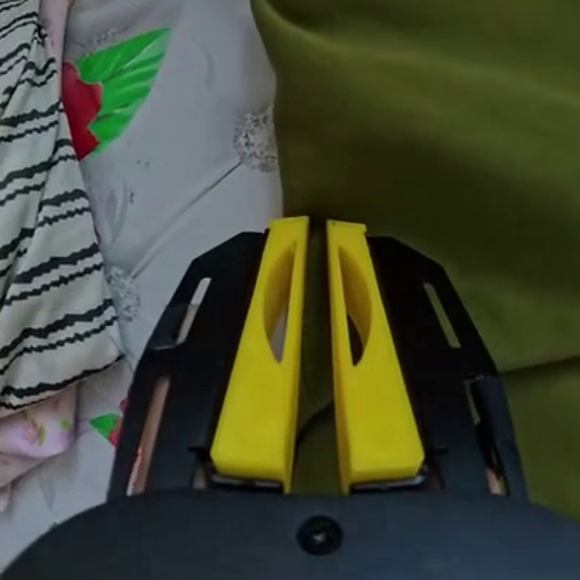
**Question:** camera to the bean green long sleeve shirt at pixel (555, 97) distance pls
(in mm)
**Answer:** Roughly 151 millimeters from the viewpoint.

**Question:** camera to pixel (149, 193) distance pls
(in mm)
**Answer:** Roughly 206 millimeters from the viewpoint.

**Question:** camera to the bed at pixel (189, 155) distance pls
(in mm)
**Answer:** Roughly 200 millimeters from the viewpoint.

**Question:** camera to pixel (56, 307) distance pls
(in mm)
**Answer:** Roughly 185 millimeters from the viewpoint.

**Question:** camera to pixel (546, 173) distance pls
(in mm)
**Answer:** Roughly 146 millimeters from the viewpoint.

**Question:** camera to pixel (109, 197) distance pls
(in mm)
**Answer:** Roughly 210 millimeters from the viewpoint.

